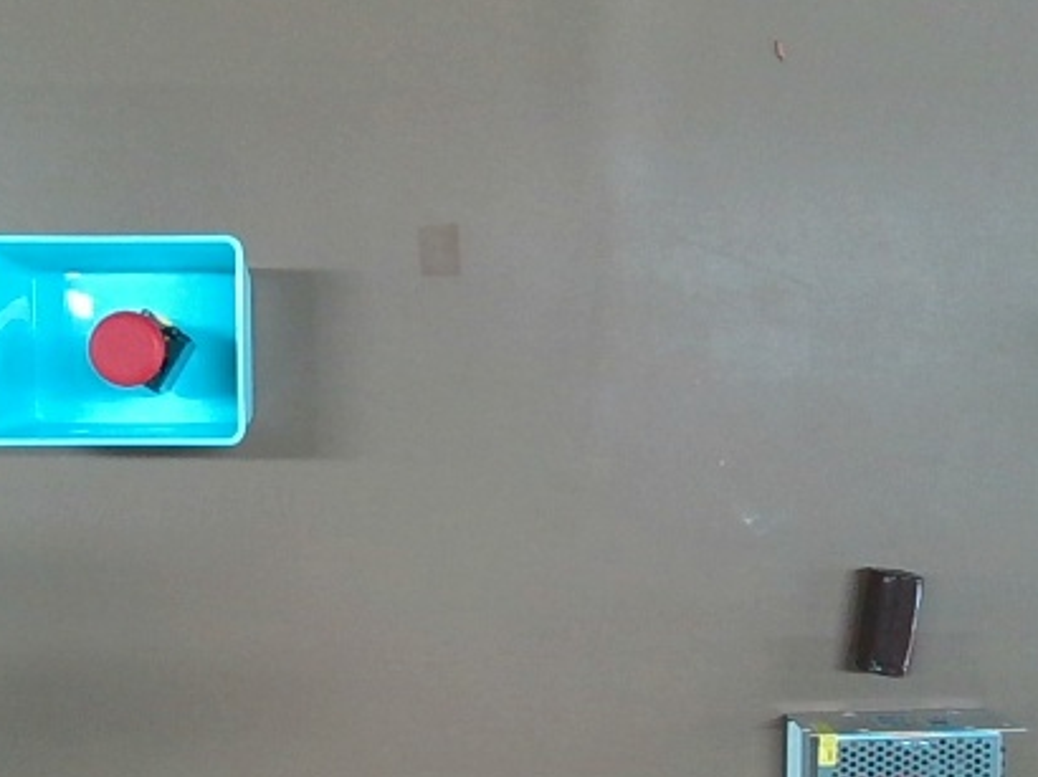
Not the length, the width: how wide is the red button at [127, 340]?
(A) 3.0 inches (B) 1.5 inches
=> (B)
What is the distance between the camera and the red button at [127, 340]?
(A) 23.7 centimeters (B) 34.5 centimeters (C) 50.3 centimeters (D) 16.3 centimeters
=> (C)
